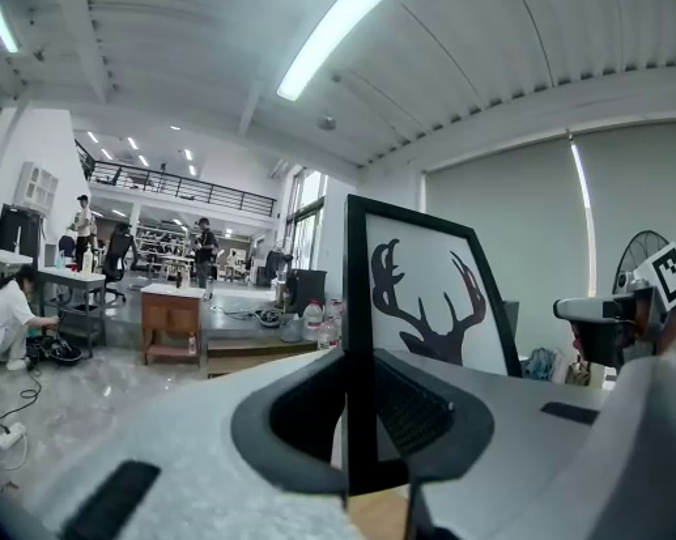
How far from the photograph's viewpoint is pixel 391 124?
1.95m

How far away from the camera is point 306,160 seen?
263.2cm

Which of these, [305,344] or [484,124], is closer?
[484,124]

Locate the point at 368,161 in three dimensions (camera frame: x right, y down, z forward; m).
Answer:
(0.478, -1.778, 2.912)

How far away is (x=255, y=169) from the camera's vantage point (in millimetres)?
5930

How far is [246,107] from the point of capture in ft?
5.20

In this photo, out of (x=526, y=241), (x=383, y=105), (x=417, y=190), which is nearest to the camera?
(x=526, y=241)

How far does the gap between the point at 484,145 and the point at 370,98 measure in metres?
1.34

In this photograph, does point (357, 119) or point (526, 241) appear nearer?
point (526, 241)

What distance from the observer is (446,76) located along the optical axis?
1115 mm

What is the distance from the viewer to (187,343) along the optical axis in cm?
182.9

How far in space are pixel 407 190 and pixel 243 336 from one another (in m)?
2.88

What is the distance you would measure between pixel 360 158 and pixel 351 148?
31.2 cm

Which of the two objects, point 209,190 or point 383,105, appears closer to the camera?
point 383,105

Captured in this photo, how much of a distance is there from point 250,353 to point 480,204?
3.09 metres

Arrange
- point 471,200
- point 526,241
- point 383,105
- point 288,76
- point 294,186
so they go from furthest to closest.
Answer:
1. point 294,186
2. point 471,200
3. point 383,105
4. point 526,241
5. point 288,76

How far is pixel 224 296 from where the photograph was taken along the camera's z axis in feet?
14.69

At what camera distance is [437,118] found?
5.542 feet

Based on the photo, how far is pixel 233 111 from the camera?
1.86 m

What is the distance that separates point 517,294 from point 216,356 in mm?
3118

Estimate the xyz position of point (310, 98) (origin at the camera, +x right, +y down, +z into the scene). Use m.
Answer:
(-0.330, -1.836, 1.676)

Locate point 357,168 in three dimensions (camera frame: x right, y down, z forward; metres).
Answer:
(0.325, -1.766, 3.126)

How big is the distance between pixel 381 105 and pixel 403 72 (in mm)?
480
